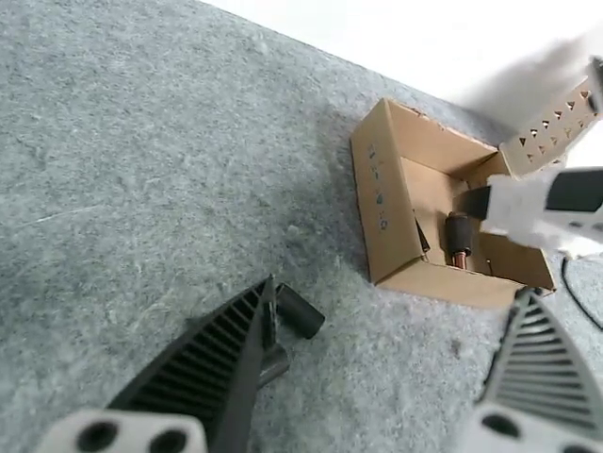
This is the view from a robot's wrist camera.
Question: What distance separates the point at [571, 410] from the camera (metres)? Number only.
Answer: 0.077

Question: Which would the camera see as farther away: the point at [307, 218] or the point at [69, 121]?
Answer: point at [307, 218]

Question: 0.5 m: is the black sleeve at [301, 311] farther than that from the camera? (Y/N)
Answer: N

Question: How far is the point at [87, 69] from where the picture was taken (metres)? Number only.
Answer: 0.282

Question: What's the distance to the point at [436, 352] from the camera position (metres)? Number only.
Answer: 0.314

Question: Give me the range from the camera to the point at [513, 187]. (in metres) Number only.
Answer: 0.262

